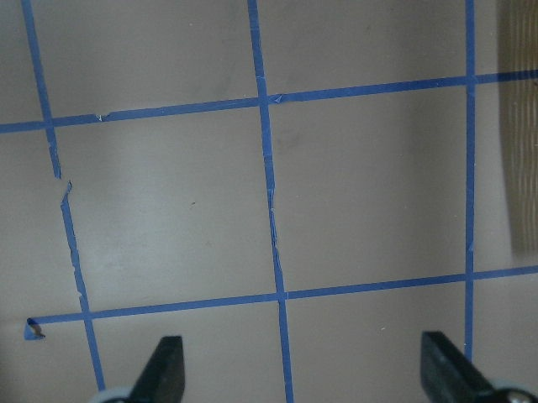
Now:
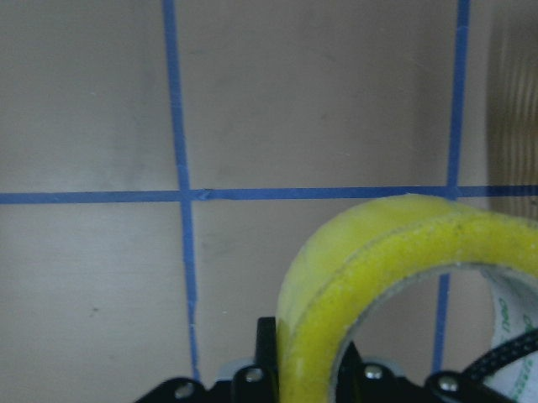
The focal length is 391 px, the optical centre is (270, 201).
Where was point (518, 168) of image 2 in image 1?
[521, 57]
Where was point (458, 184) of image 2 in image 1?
[475, 73]
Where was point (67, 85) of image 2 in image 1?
[170, 19]
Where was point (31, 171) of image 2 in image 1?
[143, 90]
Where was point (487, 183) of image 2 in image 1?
[498, 70]
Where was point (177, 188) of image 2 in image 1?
[257, 95]
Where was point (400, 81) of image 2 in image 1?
out of view
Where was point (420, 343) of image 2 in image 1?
[456, 211]
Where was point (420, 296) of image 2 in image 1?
[453, 171]
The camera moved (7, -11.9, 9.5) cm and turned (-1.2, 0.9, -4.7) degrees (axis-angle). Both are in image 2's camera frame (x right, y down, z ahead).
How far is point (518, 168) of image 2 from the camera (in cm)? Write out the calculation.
Same point in image 1: (521, 57)
Lens distortion: small
With the camera's turn undone = (521, 57) rotated by (1.2, -0.9, 4.7) degrees = (525, 70)
Parallax in y = 70 - 168 = -98 px
Pixels from centre = 70 - 201 = -131 px
Depth = (focal length * move down - pixels from centre * move ahead) / parallax = (391 * (-11.9) - (-131) * 9.5) / (-98) = (-4652.9 - (-1244.5)) / (-98) = -3408.4 / (-98) = 34.8 cm
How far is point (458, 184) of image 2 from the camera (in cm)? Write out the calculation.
Same point in image 1: (475, 73)
Lens distortion: small
With the camera's turn undone = (475, 73) rotated by (1.2, -0.9, 4.7) degrees = (479, 82)
Parallax in y = 82 - 184 = -102 px
Pixels from centre = 82 - 201 = -119 px
Depth = (focal length * move down - pixels from centre * move ahead) / parallax = (391 * (-11.9) - (-119) * 9.5) / (-102) = (-4652.9 - (-1130.5)) / (-102) = -3522.4 / (-102) = 34.5 cm
